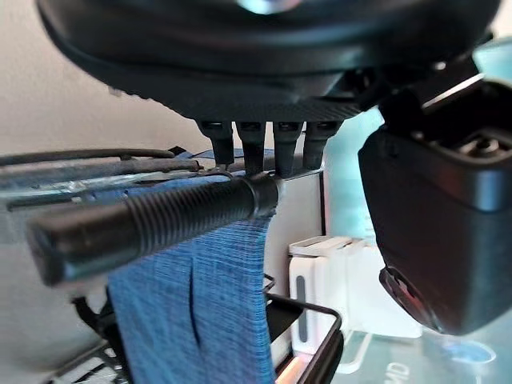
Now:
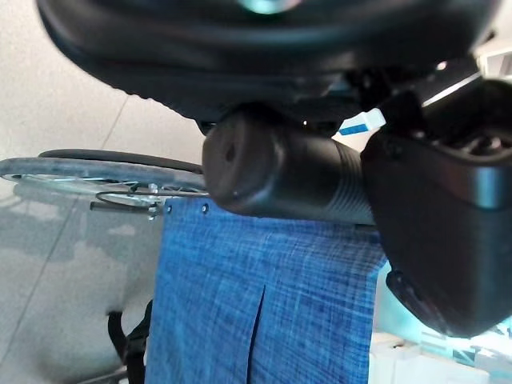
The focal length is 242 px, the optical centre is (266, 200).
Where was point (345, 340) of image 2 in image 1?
[246, 290]
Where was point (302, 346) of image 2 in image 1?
[222, 299]
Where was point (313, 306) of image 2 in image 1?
[225, 269]
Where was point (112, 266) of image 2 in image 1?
hidden
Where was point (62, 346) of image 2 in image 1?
[33, 343]
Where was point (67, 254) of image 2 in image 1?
out of view
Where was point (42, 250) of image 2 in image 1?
out of view
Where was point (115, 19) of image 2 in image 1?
on the gripper
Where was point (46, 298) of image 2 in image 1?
out of view
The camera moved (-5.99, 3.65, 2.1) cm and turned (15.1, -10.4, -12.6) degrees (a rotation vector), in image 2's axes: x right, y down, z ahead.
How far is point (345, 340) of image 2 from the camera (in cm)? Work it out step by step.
In image 1: (246, 290)
Lens distortion: small
Without the rotation = (246, 290) rotated by (-15.1, 10.4, 12.6) degrees = (261, 368)
Shift in x = 261 − 345 = -84 px
Pixels from centre = 261 − 266 = -5 px
Depth = (focal length × move right − pixels from centre × move ahead) ÷ shift = (242 × (-5.99) − (-5) × 2.1) ÷ (-84) = (-1449.58 − (-10.5)) ÷ (-84) = -1439.08 ÷ (-84) = 17.1 cm
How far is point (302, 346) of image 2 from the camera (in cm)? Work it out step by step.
In image 1: (222, 299)
Lens distortion: small
Without the rotation = (222, 299) rotated by (-15.1, 10.4, 12.6) degrees = (232, 371)
Shift in x = 232 − 302 = -70 px
Pixels from centre = 232 − 266 = -34 px
Depth = (focal length × move right − pixels from centre × move ahead) ÷ shift = (242 × (-5.99) − (-34) × 2.1) ÷ (-70) = (-1449.58 − (-71.4)) ÷ (-70) = -1378.18 ÷ (-70) = 19.7 cm
